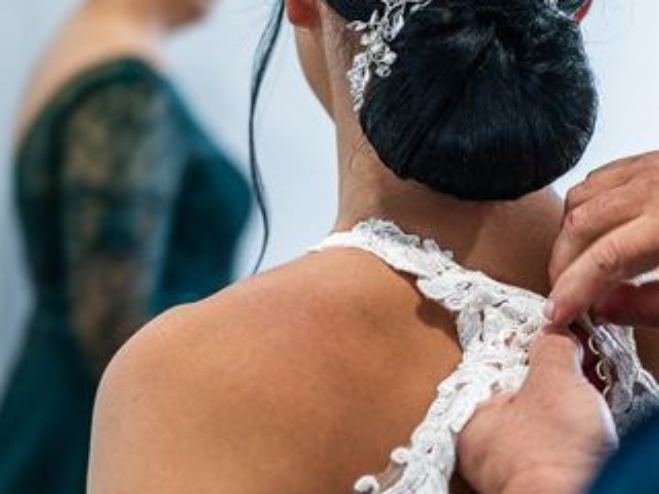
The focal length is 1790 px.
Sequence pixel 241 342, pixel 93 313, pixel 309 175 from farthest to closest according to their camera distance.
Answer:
1. pixel 309 175
2. pixel 93 313
3. pixel 241 342

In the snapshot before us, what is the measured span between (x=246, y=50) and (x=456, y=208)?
2523 millimetres

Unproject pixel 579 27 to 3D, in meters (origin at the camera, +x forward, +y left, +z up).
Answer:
(1.04, -0.15, 0.13)

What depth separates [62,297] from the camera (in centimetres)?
291

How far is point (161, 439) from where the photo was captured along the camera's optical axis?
948 mm

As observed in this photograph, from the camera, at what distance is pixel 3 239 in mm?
3266

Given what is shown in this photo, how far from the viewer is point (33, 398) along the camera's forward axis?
289 centimetres

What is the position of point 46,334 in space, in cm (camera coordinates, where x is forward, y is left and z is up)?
(293, 46, -14)

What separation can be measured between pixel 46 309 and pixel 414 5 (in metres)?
2.03

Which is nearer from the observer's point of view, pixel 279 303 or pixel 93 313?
pixel 279 303

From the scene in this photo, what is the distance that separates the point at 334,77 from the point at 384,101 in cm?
8

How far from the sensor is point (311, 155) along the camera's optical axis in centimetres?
343

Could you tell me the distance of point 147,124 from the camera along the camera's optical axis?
2940mm

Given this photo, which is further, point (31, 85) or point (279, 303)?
point (31, 85)

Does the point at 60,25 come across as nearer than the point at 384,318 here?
No

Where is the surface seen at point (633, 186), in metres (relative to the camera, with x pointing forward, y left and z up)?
(1.01, -0.17, 0.03)

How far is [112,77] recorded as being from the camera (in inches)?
117

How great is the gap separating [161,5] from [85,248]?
590 mm

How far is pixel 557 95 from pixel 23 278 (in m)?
2.39

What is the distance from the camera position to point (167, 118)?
298 centimetres

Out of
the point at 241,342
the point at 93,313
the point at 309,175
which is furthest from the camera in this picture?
the point at 309,175

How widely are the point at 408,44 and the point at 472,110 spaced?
5 centimetres

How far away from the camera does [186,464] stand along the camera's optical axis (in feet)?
3.10
